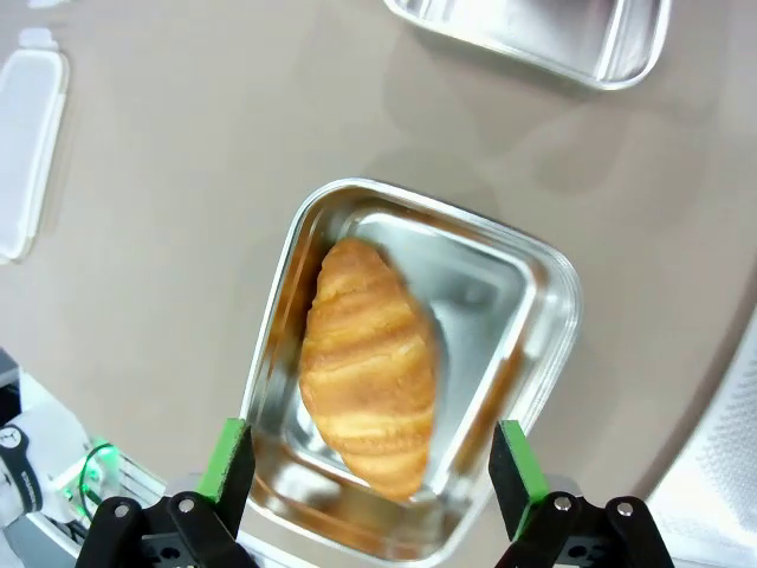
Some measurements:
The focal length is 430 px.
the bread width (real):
68 millimeters
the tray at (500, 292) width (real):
128 millimeters
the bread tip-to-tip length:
121 millimeters
